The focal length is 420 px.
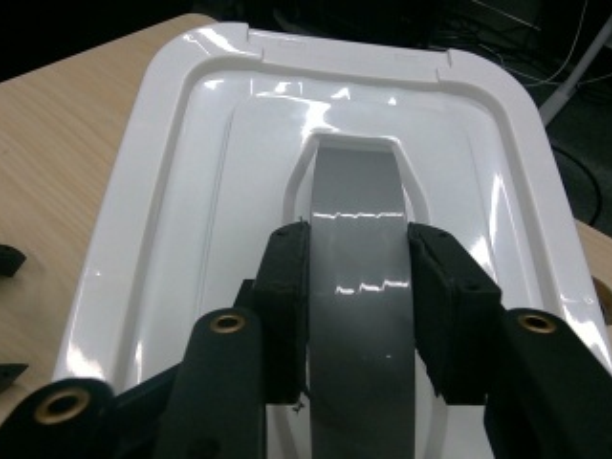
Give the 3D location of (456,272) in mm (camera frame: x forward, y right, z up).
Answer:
(78, 29, -8)

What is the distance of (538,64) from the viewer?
1865 mm

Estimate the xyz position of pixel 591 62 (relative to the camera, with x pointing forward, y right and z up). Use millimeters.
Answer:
(1586, 1130, 662)

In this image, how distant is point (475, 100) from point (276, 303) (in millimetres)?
162

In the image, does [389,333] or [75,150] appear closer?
[389,333]

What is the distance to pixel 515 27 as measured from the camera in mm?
1968

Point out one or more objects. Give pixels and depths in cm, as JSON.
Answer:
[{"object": "grey handle", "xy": [356, 238], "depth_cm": 9.4}]

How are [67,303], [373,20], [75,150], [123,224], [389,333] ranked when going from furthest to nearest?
[373,20]
[75,150]
[67,303]
[123,224]
[389,333]

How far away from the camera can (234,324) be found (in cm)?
7.1

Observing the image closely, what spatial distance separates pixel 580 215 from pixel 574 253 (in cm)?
141.7

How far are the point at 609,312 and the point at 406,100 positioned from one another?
0.911 ft

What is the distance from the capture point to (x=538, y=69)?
183.7 centimetres

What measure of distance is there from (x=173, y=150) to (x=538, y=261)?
0.472 ft

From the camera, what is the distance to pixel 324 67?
0.606 ft

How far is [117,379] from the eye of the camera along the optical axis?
9.8cm

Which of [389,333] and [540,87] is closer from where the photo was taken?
[389,333]

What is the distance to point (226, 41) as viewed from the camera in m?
0.184

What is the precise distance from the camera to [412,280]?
0.302ft
